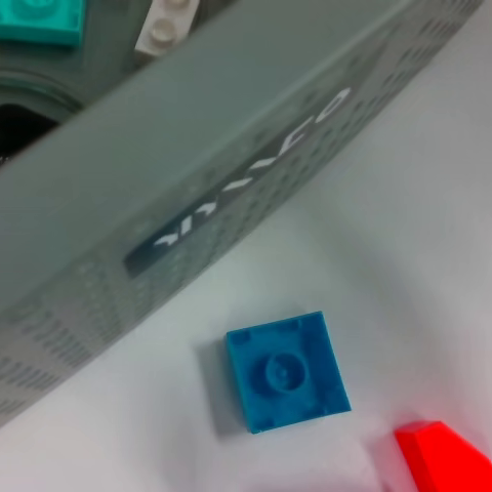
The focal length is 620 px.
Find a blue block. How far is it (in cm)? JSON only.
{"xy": [289, 370], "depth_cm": 19.5}
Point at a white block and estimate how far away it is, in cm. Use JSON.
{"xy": [172, 22], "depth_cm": 21.5}
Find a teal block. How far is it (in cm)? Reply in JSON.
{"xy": [34, 17], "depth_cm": 21.5}
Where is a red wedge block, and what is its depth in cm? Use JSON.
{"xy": [449, 461], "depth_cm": 18.5}
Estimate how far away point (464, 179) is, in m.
0.219
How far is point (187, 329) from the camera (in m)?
0.204
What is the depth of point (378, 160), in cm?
21.9
